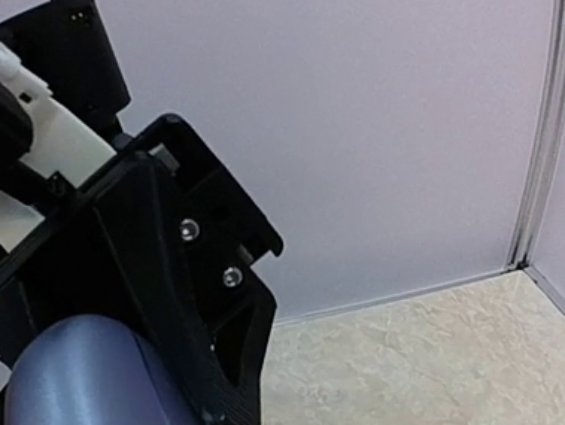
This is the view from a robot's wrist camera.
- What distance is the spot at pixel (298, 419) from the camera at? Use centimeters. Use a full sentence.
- The spot at pixel (298, 419) is at a depth of 56.0 cm.
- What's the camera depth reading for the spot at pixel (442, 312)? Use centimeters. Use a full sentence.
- The range from the camera to the spot at pixel (442, 312) is 71.0 cm.
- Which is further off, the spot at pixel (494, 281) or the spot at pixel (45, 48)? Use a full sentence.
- Comparing how far the spot at pixel (494, 281) and the spot at pixel (45, 48) are from the camera, the farther is the spot at pixel (494, 281).
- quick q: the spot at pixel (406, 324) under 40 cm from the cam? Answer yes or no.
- No
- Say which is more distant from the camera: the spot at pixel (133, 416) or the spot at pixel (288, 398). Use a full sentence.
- Between the spot at pixel (288, 398) and the spot at pixel (133, 416), the one that lies farther from the camera is the spot at pixel (288, 398).
